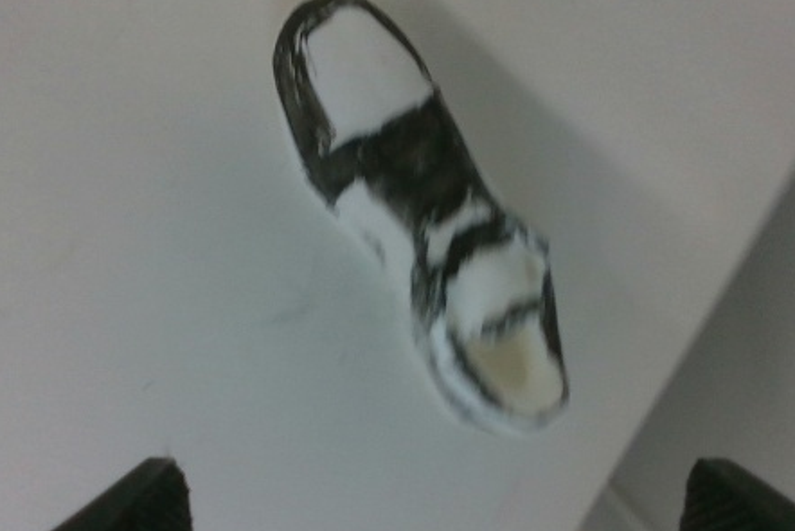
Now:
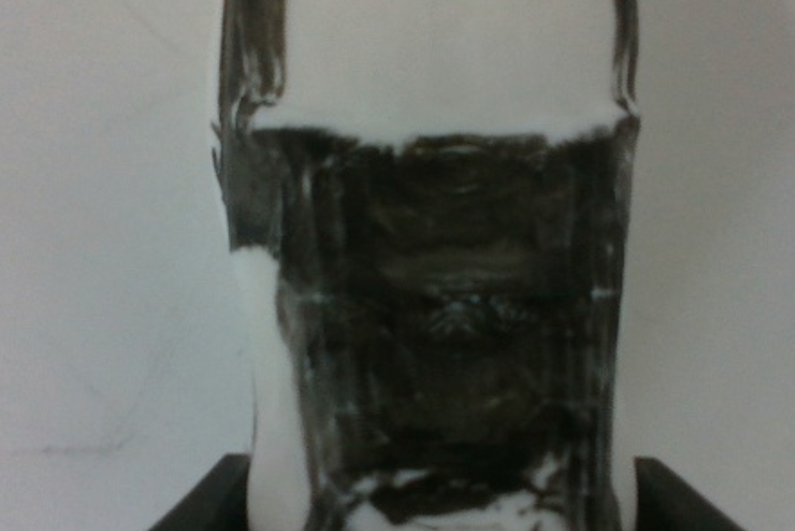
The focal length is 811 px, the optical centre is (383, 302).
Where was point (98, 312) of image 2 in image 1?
[295, 265]
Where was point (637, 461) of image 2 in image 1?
on the gripper
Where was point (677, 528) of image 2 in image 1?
on the gripper
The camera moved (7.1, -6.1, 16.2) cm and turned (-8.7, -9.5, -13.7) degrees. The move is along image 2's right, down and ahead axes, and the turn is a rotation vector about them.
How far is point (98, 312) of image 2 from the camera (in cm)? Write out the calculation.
Match in image 1: (295, 265)
Lens distortion: small
Without the rotation = (295, 265) rotated by (8.7, 9.5, 13.7) degrees = (455, 137)
Shift in x = 455 - 98 = 357 px
Pixels from centre = 455 - 383 = 72 px
Depth = (focal length × move right - pixels from centre × move ahead) / shift = (811 × 7.1 - 72 × 16.2) / 357 = (5758.1 - 1166.4) / 357 = 4591.7 / 357 = 12.9 cm
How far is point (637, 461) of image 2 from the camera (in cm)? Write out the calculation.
Match in image 1: it moves with the camera, so can't triangulate
Estimated depth ≈ 11.7 cm
